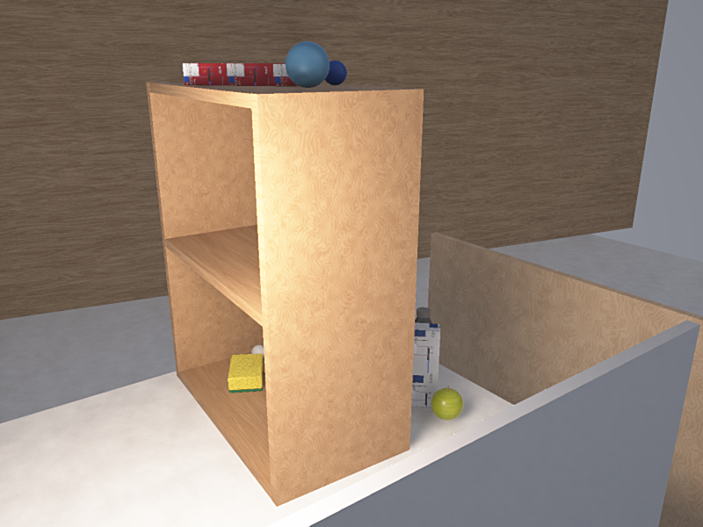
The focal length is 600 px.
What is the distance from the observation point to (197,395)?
3.983 feet

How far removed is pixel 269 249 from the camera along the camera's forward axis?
805 mm

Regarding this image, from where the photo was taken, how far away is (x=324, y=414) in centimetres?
94.0

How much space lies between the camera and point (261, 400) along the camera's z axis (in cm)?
119.6

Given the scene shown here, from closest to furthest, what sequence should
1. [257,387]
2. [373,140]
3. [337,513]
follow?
1. [337,513]
2. [373,140]
3. [257,387]

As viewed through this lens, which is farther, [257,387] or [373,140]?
[257,387]

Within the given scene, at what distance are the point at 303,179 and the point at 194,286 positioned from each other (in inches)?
22.19

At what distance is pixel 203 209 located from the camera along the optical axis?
1237 millimetres

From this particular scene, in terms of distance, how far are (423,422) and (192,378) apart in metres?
0.50

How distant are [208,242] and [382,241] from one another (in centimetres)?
42.9

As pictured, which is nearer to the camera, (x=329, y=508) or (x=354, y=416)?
(x=329, y=508)

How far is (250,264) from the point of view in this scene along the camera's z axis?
1057 millimetres

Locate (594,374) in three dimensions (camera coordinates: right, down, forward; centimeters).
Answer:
(30.5, 13.9, 75.1)

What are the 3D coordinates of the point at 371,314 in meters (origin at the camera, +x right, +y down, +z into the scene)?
(0.031, 0.079, 0.937)

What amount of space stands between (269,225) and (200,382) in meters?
0.59

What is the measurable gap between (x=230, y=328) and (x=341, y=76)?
2.096 feet

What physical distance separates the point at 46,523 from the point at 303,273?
54.9 centimetres

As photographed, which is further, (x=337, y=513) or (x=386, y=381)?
(x=386, y=381)

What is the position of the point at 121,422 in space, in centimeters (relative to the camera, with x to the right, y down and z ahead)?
(-44.3, 30.7, 115.4)

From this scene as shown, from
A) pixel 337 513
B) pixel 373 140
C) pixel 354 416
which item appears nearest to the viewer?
pixel 337 513

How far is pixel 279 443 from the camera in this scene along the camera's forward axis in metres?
0.91

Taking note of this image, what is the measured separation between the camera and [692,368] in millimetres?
1190

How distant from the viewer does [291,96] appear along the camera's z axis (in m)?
0.76
